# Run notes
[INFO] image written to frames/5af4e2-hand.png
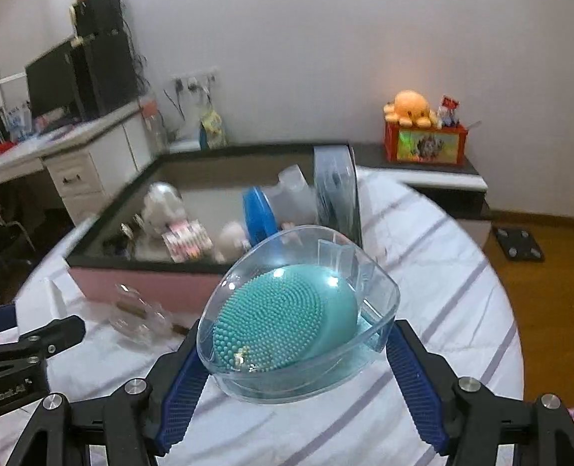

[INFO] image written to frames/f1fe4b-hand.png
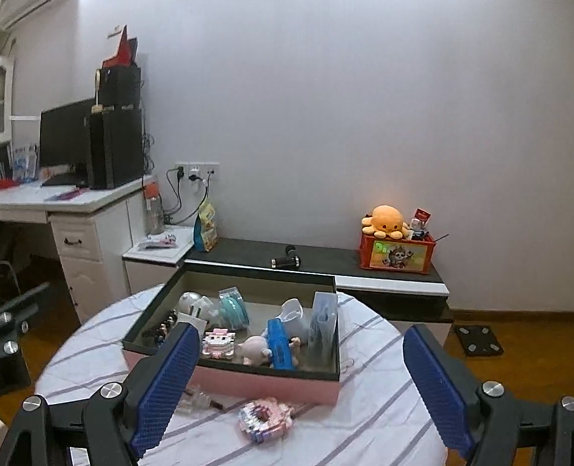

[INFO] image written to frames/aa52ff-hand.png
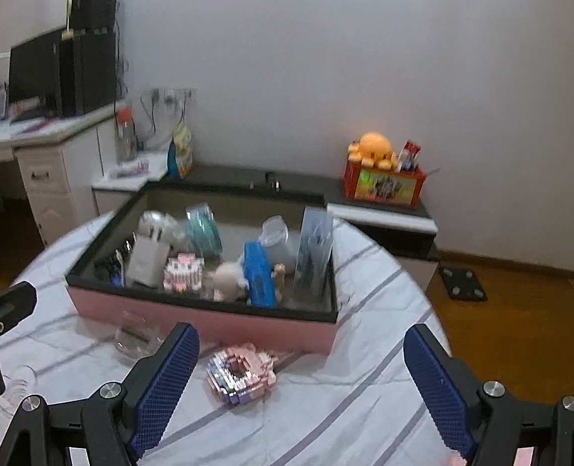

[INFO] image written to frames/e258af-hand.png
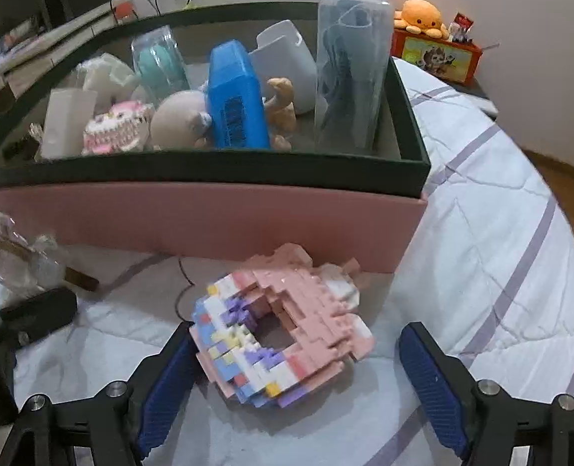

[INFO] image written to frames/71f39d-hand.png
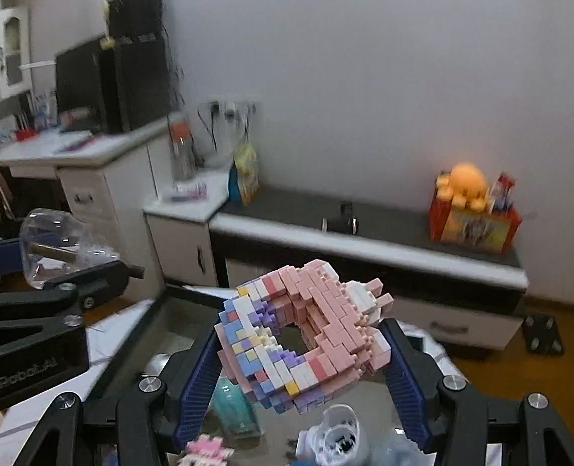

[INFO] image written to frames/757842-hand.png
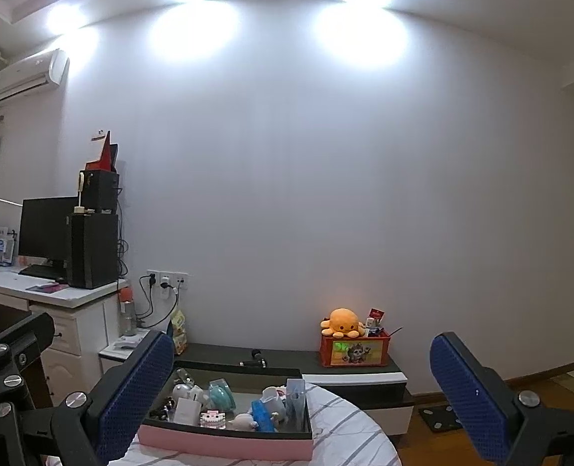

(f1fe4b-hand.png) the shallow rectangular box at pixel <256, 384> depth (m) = 0.32
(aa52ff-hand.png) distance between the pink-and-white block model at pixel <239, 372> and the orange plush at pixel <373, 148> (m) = 1.10
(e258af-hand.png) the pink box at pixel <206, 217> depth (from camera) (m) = 0.11
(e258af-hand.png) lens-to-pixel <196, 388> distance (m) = 0.10
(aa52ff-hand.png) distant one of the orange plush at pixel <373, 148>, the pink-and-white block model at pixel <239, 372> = orange plush
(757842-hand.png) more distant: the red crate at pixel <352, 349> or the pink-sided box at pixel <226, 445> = red crate
